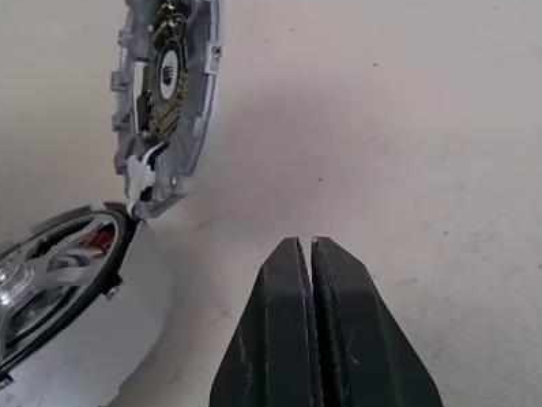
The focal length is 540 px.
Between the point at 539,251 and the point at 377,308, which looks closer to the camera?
the point at 377,308

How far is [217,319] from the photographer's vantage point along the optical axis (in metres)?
0.172

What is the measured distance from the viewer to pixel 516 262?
16.0 centimetres

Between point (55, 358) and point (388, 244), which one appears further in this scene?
point (388, 244)

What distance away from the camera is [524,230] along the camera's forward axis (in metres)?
0.166

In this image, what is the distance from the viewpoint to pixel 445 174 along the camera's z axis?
0.619ft

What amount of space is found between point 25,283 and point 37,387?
28 millimetres

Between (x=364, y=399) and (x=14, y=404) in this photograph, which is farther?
(x=14, y=404)

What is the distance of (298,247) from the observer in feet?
0.304

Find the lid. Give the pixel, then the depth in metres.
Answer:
(166, 83), 0.154 metres

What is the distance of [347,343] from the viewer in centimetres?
7.0

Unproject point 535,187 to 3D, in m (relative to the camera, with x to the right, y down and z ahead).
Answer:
(0.086, -0.006, 0.176)

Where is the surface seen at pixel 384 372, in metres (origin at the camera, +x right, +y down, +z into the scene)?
(0.014, 0.021, 0.068)

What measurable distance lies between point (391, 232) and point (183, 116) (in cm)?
8.4

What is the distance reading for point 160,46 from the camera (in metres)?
0.160

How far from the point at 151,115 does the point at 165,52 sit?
0.020 m

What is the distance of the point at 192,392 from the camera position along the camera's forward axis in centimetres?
15.7

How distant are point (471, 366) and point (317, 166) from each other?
93 millimetres
